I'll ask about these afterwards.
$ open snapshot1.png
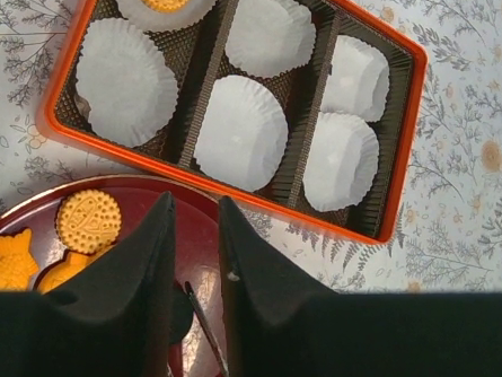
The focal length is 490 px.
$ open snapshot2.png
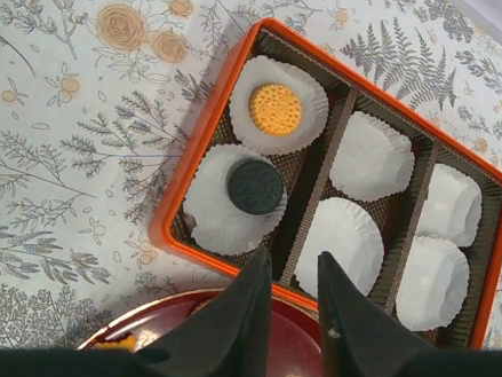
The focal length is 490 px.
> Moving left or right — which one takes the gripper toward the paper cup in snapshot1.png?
Left.
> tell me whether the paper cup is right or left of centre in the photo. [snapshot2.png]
Right.
